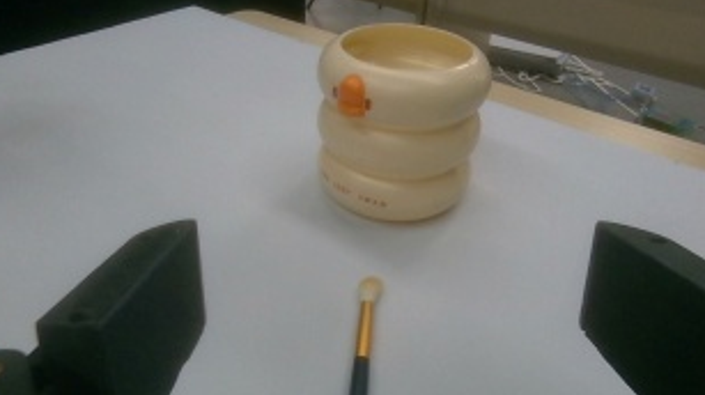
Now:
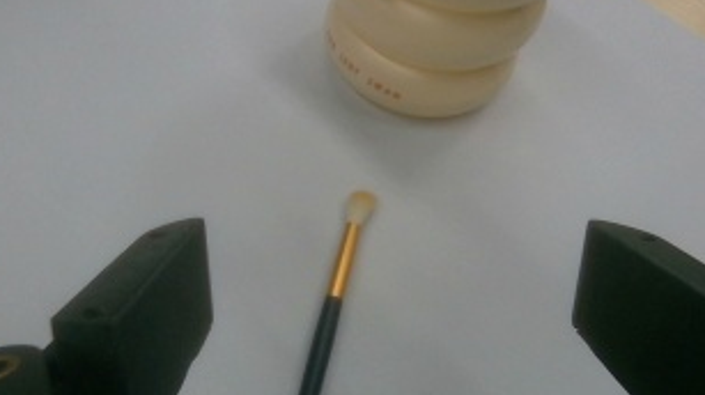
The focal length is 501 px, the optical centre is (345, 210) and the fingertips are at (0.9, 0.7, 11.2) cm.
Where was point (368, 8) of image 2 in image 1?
[350, 143]
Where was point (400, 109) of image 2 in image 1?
[388, 216]
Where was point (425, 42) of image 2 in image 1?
[398, 158]
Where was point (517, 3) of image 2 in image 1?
[458, 119]
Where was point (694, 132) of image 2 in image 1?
[635, 203]
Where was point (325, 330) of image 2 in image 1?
[358, 383]
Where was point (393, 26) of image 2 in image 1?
[372, 151]
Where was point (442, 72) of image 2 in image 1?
[415, 180]
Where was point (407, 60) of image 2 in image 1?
[387, 176]
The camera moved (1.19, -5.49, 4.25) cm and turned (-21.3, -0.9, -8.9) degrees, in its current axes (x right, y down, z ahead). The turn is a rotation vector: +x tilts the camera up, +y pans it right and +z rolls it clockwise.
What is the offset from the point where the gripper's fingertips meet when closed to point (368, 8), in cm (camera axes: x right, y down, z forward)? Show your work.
In image 1: (350, 143)
Lens distortion: small
Corrected for the turn = (350, 143) rotated by (21.3, 0.9, 8.9) degrees = (387, -63)
Shift in y = -63 − 8 = -71 px
Pixels from centre = -63 − 210 = -273 px
Depth = (focal length × move down − pixels from centre × move ahead) / shift = (501 × (-5.49) − (-273) × 4.25) / (-71) = (-2750.49 − (-1160.25)) / (-71) = -1590.24 / (-71) = 22.4 cm
Right of the camera = (x − centre x) × depth / focal length = (368 − 345) × 22.4 / 501 = 1.0 cm
Down from the camera = (y − centre y) × depth / focal length = (8 − 210) × 22.4 / 501 = -9.0 cm
Offset = (right, down, depth) − fingertips = (1.0, -9.0, 22.4) − (0.9, 0.7, 11.2) = (0.1, -9.7, 11.2) cm
If I closed now, would that point be between the fingertips? no
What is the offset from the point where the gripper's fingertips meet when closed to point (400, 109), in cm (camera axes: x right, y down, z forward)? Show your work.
In image 1: (388, 216)
Lens distortion: small
Corrected for the turn = (388, 216) rotated by (21.3, 0.9, 8.9) degrees = (413, 30)
Shift in y = 30 − 109 = -79 px
Pixels from centre = 30 − 210 = -180 px
Depth = (focal length × move down − pixels from centre × move ahead) / shift = (501 × (-5.49) − (-180) × 4.25) / (-79) = (-2750.49 − (-765)) / (-79) = -1985.49 / (-79) = 25.1 cm
Right of the camera = (x − centre x) × depth / focal length = (400 − 345) × 25.1 / 501 = 2.8 cm
Down from the camera = (y − centre y) × depth / focal length = (109 − 210) × 25.1 / 501 = -5.1 cm
Offset = (right, down, depth) − fingertips = (2.8, -5.1, 25.1) − (0.9, 0.7, 11.2) = (1.9, -5.8, 13.9) cm
If I closed now, would that point be between the fingertips? no
